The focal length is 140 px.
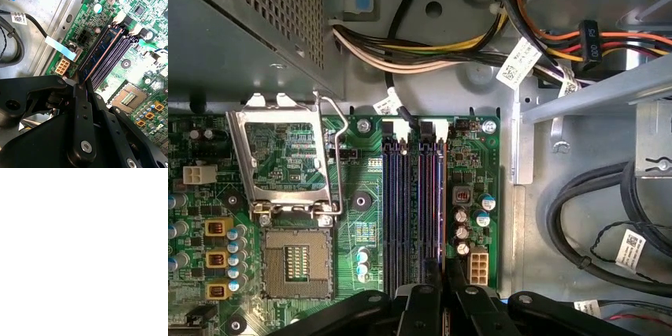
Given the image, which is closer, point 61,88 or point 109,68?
point 61,88

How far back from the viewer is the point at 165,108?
0.705 feet

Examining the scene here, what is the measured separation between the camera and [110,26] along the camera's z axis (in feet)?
0.472

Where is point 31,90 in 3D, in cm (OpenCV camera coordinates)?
(-3.2, 0.4, 8.2)

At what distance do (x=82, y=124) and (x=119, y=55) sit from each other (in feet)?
0.365

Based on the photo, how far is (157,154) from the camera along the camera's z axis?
85mm

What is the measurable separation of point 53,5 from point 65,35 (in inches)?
1.33

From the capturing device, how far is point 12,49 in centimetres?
17.1

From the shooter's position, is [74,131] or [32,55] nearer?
[74,131]

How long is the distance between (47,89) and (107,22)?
0.102 meters

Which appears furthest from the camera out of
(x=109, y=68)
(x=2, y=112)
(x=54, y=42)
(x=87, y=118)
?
(x=109, y=68)

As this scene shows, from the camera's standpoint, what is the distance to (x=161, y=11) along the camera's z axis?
0.147 metres

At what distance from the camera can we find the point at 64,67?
16.0 cm

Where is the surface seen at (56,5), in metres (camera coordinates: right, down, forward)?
(-0.031, -0.087, 0.151)

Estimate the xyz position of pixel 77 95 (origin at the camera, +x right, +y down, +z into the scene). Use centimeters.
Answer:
(-0.5, 0.9, 10.8)

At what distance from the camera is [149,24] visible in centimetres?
15.3

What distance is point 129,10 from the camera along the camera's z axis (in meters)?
0.145

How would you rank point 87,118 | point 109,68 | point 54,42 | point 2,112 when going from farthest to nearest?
point 109,68 → point 54,42 → point 87,118 → point 2,112

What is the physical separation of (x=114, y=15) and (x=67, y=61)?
0.069 metres

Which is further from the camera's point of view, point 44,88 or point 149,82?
point 149,82

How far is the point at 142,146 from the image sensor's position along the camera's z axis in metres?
0.090

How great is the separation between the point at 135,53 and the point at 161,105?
0.088m

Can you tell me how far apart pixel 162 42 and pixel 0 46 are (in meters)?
0.197
